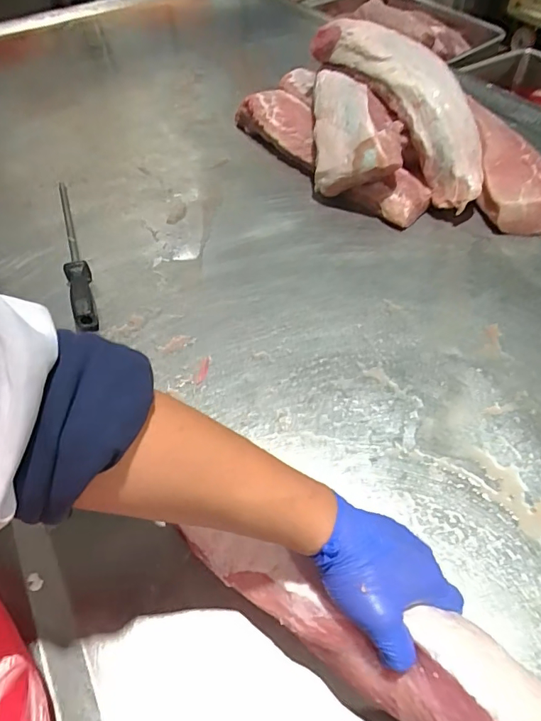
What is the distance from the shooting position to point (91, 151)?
3.410 feet

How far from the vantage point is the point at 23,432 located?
24.5cm

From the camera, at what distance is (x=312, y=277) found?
71.7 centimetres

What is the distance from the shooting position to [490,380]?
57.6 cm

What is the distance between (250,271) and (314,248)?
4.55 inches

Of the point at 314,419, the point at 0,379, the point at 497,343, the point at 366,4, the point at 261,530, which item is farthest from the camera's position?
the point at 366,4

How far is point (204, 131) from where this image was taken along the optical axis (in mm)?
1021

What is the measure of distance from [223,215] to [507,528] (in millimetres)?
637

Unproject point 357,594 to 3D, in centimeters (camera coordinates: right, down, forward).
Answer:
(5.9, 15.9, 31.7)

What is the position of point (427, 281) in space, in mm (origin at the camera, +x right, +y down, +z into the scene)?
(233, -118, 697)

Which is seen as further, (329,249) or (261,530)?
(329,249)

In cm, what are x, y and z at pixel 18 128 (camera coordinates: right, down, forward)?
(-57.6, -52.9, 106.8)

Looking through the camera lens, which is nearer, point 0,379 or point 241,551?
point 0,379

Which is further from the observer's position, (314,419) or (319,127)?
(319,127)

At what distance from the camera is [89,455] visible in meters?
0.26

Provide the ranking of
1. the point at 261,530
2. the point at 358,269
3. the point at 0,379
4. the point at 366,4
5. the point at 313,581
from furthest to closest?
the point at 366,4, the point at 358,269, the point at 313,581, the point at 261,530, the point at 0,379

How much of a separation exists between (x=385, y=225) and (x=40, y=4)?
5.460ft

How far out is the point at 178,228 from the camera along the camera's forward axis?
2.652ft

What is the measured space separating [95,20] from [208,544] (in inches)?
75.33

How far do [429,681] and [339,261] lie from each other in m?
0.56

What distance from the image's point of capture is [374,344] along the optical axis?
2.036ft

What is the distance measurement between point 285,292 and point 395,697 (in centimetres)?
50.9

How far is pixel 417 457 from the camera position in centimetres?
51.8
